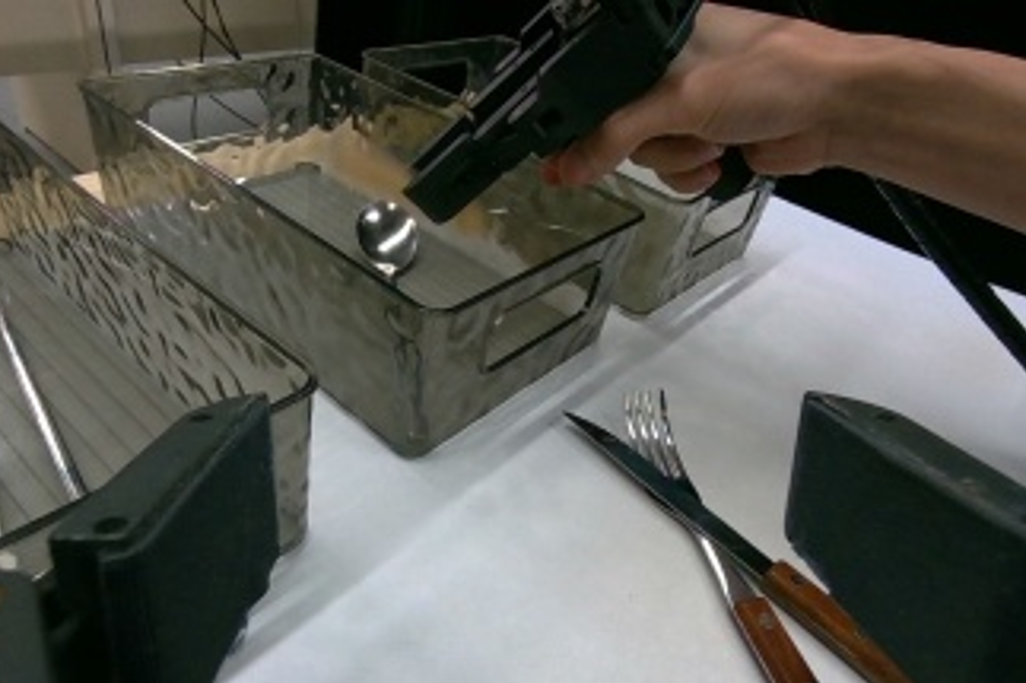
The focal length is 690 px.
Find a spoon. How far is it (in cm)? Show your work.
Position in the image: (389, 230)
Opposite edges: (362, 209), (411, 259)
Apparent span = sqrt((411 - 362)^2 + (259 - 209)^2) = 70 px
Actual span: about 4.0 cm
Distance from the camera = focal length * actual span / apparent span = 690 * 4.0 / 70 = 39.4 cm
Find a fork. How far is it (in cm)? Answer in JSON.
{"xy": [789, 668], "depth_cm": 23.1}
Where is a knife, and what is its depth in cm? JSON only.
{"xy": [817, 611], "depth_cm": 25.1}
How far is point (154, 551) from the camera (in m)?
0.07
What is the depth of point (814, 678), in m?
0.23
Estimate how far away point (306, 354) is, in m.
0.31
